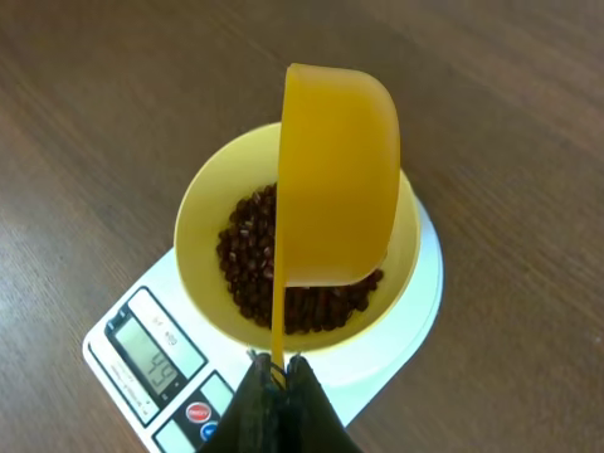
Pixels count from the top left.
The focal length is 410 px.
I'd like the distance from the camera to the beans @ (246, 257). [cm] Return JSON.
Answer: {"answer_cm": 23.2}
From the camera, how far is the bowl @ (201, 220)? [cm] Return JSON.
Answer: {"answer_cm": 22.0}
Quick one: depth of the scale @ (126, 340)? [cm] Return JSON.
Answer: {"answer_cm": 25.6}
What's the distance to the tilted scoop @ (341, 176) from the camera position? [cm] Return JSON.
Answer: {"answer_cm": 9.4}
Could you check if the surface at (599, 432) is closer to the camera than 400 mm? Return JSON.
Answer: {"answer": true}
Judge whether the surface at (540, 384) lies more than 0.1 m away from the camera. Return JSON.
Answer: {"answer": true}
